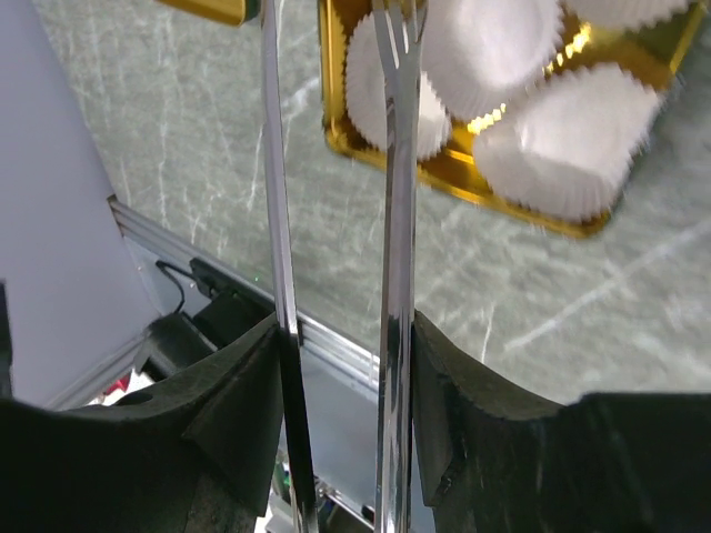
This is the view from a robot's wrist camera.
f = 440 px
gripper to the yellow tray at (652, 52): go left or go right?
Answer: right
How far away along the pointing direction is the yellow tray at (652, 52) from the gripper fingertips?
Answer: 9.7 cm
